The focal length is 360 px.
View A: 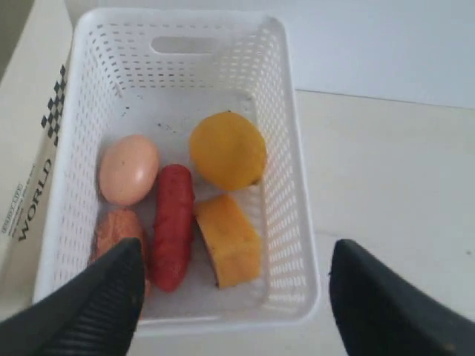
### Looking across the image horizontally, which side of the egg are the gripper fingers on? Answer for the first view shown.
right

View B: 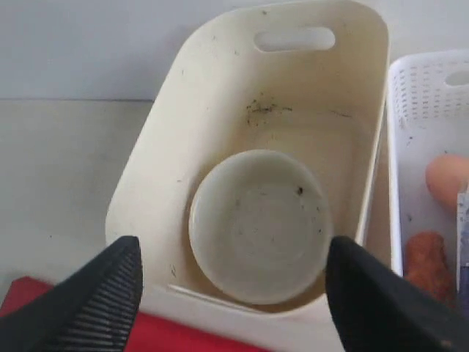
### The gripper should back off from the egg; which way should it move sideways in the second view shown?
left

